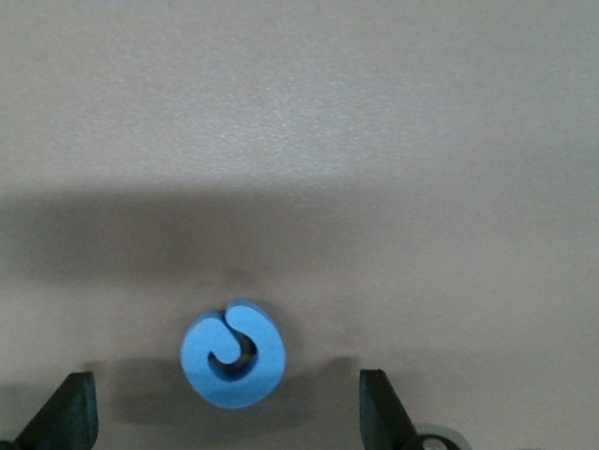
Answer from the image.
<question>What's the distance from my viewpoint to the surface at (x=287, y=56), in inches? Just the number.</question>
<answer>5.9</answer>
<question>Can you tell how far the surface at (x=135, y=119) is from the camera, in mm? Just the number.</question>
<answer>145</answer>
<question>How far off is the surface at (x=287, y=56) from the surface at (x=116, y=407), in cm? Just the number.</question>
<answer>12.3</answer>
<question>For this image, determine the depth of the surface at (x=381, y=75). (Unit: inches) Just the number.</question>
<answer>6.1</answer>
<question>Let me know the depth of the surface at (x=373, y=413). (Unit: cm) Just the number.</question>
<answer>13.4</answer>
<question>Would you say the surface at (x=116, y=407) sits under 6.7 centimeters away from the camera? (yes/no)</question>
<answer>no</answer>
